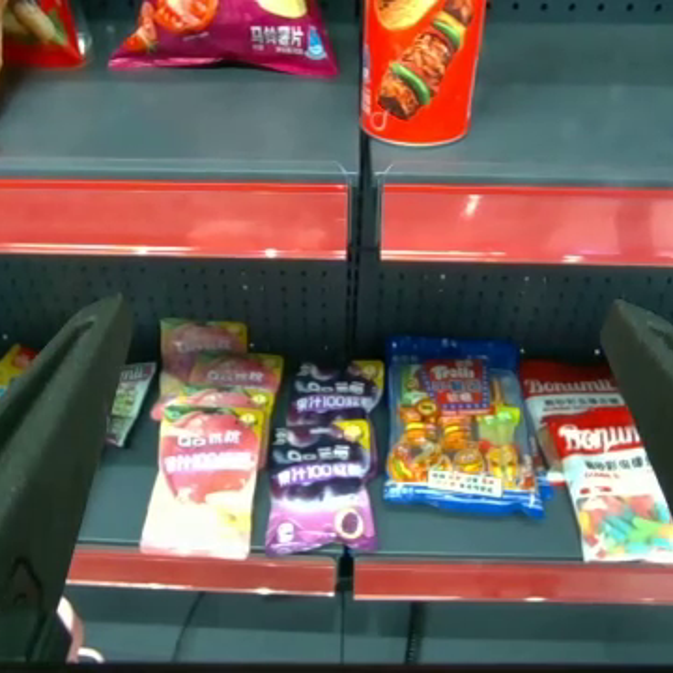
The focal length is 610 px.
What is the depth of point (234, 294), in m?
0.75
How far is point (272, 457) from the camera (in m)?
0.68
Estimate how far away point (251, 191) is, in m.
0.32
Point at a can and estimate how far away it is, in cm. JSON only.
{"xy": [423, 34], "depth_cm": 31.2}
